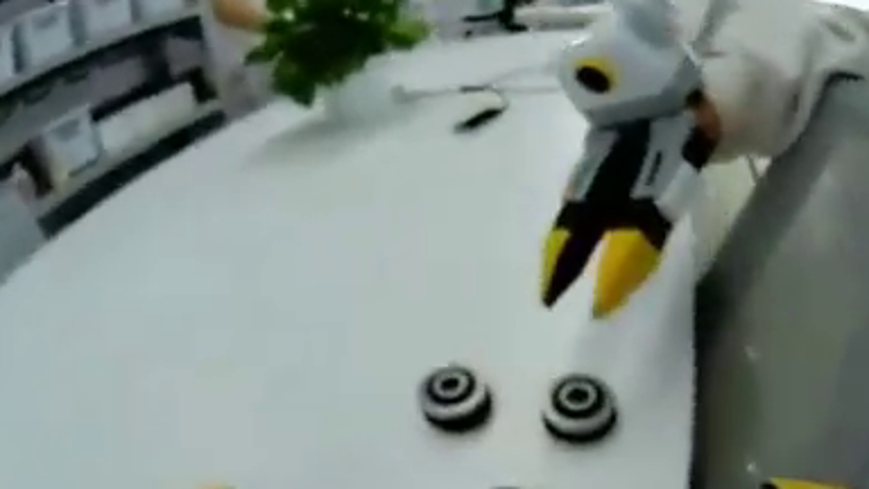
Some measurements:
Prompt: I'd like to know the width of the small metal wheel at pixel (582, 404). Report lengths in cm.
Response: 3.9 cm

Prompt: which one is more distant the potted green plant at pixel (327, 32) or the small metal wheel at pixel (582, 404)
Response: the potted green plant

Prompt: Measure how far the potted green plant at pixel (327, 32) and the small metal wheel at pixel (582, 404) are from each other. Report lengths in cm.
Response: 77.4 cm

